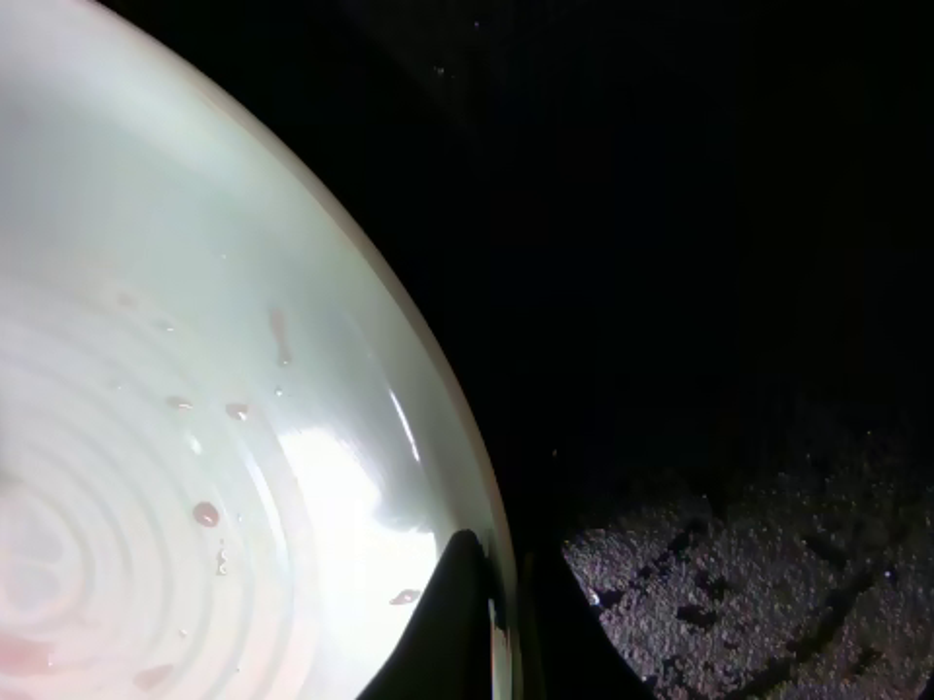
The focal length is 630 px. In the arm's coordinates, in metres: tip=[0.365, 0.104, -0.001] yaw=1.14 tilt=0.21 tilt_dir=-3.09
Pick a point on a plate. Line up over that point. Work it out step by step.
Plate: at (123, 389)
Spot straight below the gripper: (483, 579)
Error right in the picture: about -0.056 m
Error up in the picture: about 0.027 m
Picture right, in the arm's axes = (cos(yaw), sin(yaw)) = (cos(1.14), sin(1.14)) = (0.418, 0.909)
Picture up, in the arm's axes = (-sin(yaw), cos(yaw)) = (-0.909, 0.418)
Move = error right * picture right + error up * picture up = -0.056 * (0.418, 0.909) + 0.027 * (-0.909, 0.418) = (-0.048, -0.040) m
Target = tip + move = (0.365, 0.104) + (-0.048, -0.040) = (0.317, 0.064) m
Length of the move = sqrt((-0.048)^2 + (-0.040)^2) = 0.062 m
Lined up already (within 0.02 m)? 0.062 >= 0.02, so no
